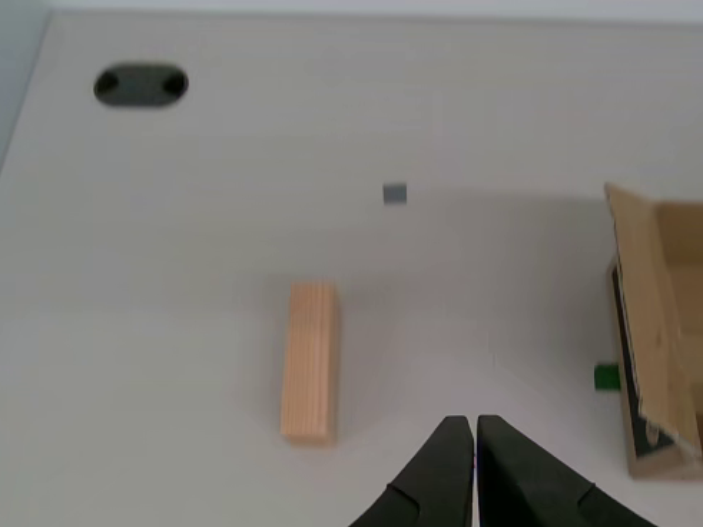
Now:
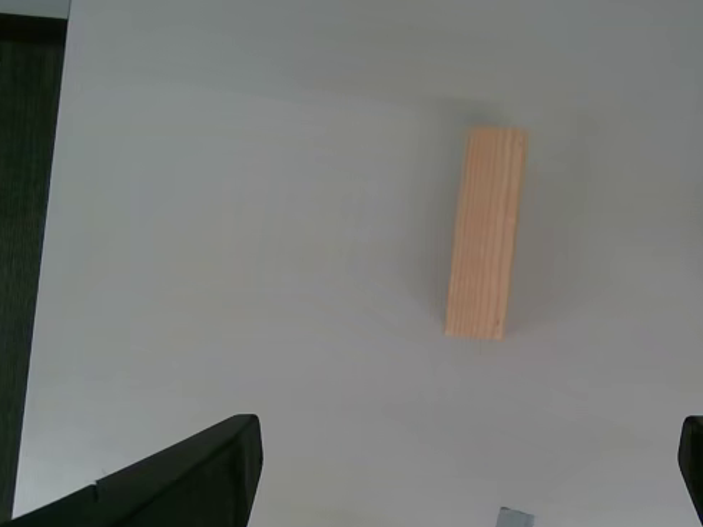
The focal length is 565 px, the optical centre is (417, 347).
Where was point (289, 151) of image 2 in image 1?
[157, 317]
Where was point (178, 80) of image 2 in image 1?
[66, 272]
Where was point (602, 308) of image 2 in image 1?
[413, 411]
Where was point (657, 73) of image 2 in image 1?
[431, 246]
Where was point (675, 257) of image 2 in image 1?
[462, 366]
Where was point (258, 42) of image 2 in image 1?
[134, 242]
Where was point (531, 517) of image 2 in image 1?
out of view
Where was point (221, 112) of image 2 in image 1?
[101, 292]
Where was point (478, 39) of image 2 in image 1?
[303, 232]
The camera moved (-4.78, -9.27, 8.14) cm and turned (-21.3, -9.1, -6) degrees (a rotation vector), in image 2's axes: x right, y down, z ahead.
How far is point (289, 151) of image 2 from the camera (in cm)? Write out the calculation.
Match in image 1: (157, 317)
Lens distortion: small
With the camera's turn undone = (157, 317) rotated by (21.3, 9.1, 6) degrees = (256, 76)
Parallax in y = 76 − 151 = -75 px
Pixels from centre = 76 − 347 = -271 px
Depth = (focal length × move down − pixels from centre × move ahead) ÷ parallax = (565 × (-9.27) − (-271) × 8.14) ÷ (-75) = (-5237.55 − (-2205.94)) ÷ (-75) = -3031.61 ÷ (-75) = 40.4 cm
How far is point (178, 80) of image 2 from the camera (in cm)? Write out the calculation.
Match in image 1: (66, 272)
Lens distortion: small
With the camera's turn undone = (66, 272) rotated by (21.3, 9.1, 6) degrees = (164, 17)
Parallax in y = 17 − 80 = -63 px
Pixels from centre = 17 − 347 = -330 px
Depth = (focal length × move down − pixels from centre × move ahead) ÷ parallax = (565 × (-9.27) − (-330) × 8.14) ÷ (-63) = (-5237.55 − (-2686.2)) ÷ (-63) = -2551.35 ÷ (-63) = 40.5 cm
